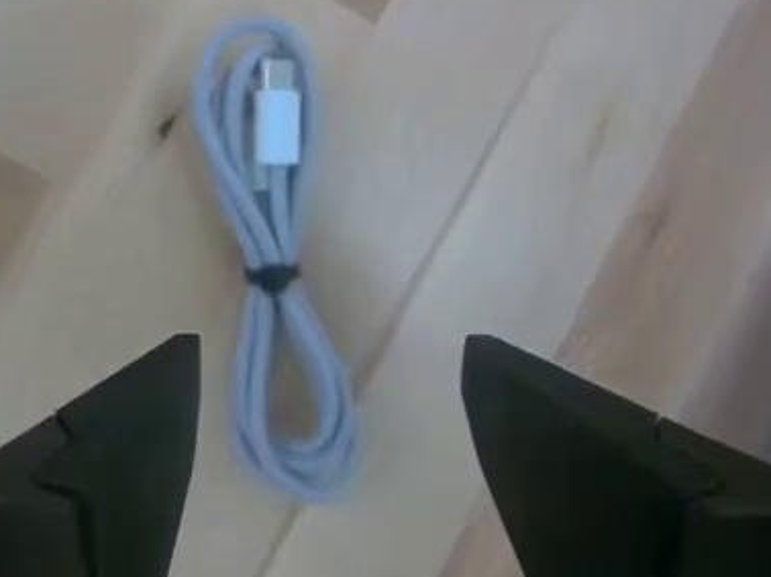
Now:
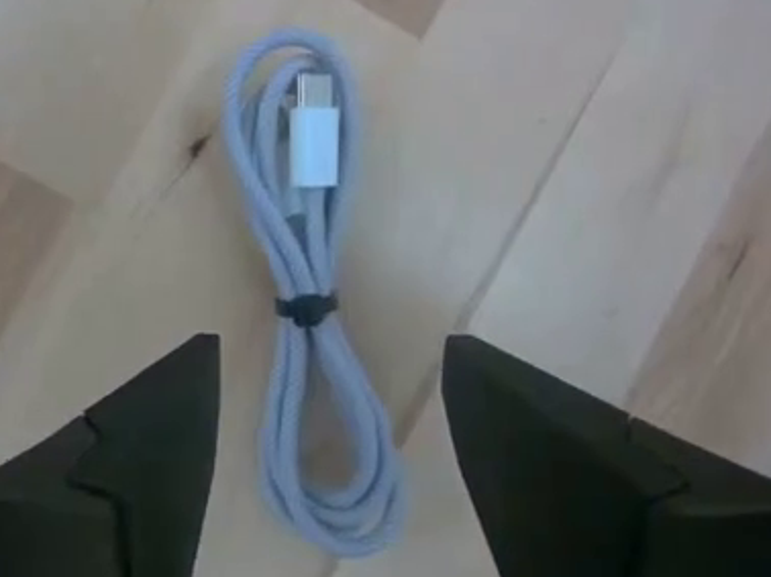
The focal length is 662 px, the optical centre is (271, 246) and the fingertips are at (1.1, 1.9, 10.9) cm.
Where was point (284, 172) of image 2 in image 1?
[249, 150]
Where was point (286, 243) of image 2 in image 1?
[252, 217]
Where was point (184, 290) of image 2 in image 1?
[156, 262]
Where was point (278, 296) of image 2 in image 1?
[246, 266]
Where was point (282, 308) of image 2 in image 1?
[250, 277]
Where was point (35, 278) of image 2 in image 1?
[15, 253]
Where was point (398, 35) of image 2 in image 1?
[355, 20]
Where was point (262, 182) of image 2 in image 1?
[229, 160]
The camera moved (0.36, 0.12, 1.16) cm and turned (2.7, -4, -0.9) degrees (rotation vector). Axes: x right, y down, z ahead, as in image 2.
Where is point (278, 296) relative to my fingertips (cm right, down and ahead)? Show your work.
In image 1: (246, 266)
Lens distortion: small
Without the rotation = (246, 266) rotated by (-2.7, 4, 0.9) degrees = (292, 297)
Parallax in x = 292 - 278 = 14 px
Pixels from centre = 292 - 271 = 21 px
Depth = (focal length * move right - pixels from centre * move ahead) / parallax = (662 * 0.36 - 21 * 1.16) / 14 = (238.32 - 24.36) / 14 = 213.96 / 14 = 15.3 cm
Right of the camera = (x - centre x) * depth / focal length = (278 - 271) * 15.3 / 662 = 0.2 cm
Down from the camera = (y - centre y) * depth / focal length = (296 - 246) * 15.3 / 662 = 1.2 cm
Offset = (right, down, depth) - fingertips = (0.2, 1.2, 15.3) - (1.1, 1.9, 10.9) = (-0.9, -0.7, 4.4) cm
Between the fingers? no
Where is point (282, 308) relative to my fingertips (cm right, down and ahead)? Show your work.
In image 1: (250, 277)
Lens distortion: small
Without the rotation = (250, 277) rotated by (-2.7, 4, 0.9) degrees = (296, 308)
Parallax in x = 296 - 282 = 14 px
Pixels from centre = 296 - 271 = 25 px
Depth = (focal length * move right - pixels from centre * move ahead) / parallax = (662 * 0.36 - 25 * 1.16) / 14 = (238.32 - 29) / 14 = 209.32 / 14 = 15.0 cm
Right of the camera = (x - centre x) * depth / focal length = (282 - 271) * 15.0 / 662 = 0.2 cm
Down from the camera = (y - centre y) * depth / focal length = (308 - 246) * 15.0 / 662 = 1.4 cm
Offset = (right, down, depth) - fingertips = (0.2, 1.4, 15.0) - (1.1, 1.9, 10.9) = (-0.9, -0.5, 4.1) cm
Between the fingers? no
